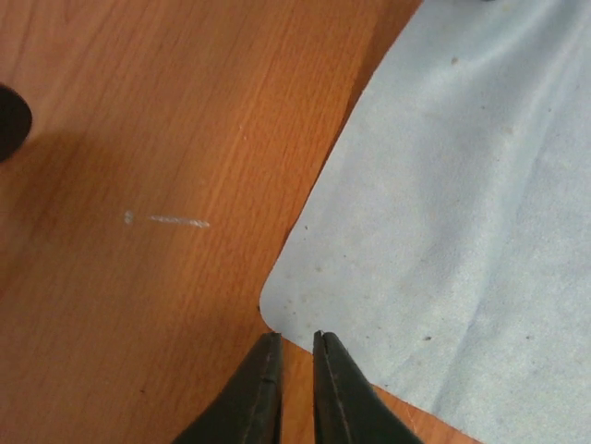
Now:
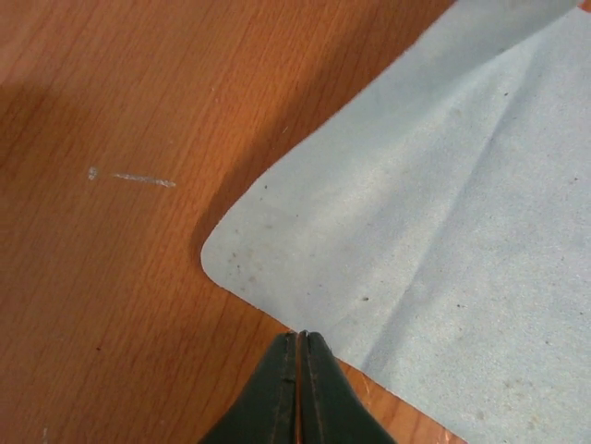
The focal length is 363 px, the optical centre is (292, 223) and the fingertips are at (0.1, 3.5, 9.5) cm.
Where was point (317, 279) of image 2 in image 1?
[375, 322]
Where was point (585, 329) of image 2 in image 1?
out of view
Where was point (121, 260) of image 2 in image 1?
[160, 301]
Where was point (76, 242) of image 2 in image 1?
[116, 285]
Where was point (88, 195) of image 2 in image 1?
[125, 238]
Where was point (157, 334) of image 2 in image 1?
[199, 375]
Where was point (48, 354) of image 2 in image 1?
[94, 397]
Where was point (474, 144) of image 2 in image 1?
[522, 166]
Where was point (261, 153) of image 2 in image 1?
[293, 188]
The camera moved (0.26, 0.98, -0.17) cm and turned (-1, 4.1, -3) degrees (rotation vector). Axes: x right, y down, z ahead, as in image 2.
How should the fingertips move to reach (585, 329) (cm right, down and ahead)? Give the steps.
In image 1: out of view, so can't triangulate
Depth by eye ≈ 10.7 cm
Right of the camera ≈ 8.8 cm
Down from the camera ≈ 3.2 cm
Offset = (right, down, depth) - fingertips = (8.8, 3.2, 10.7) - (0.1, 3.5, 9.5) = (8.7, -0.3, 1.2) cm
Would closing now pinch that exact spot? no
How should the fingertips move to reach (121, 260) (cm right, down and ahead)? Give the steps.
In image 1: (160, 301)
Lens distortion: small
Without the rotation = (160, 301) rotated by (1, -4.1, 3) degrees = (126, 289)
Disparity in y = 289 - 260 = 29 px
Pixels from centre = 289 - 223 = 66 px
Depth = (focal length × move down - pixels from centre × move ahead) / disparity = (363 × 0.98 - 66 × (-0.17)) / 29 = (355.74 - (-11.22)) / 29 = 366.96 / 29 = 12.7 cm
Right of the camera = (x - centre x) × depth / focal length = (121 - 292) × 12.7 / 363 = -6.0 cm
Down from the camera = (y - centre y) × depth / focal length = (260 - 223) × 12.7 / 363 = 1.3 cm
Offset = (right, down, depth) - fingertips = (-6.0, 1.3, 12.7) - (0.1, 3.5, 9.5) = (-6.1, -2.2, 3.2) cm
Would closing now pinch that exact spot? no
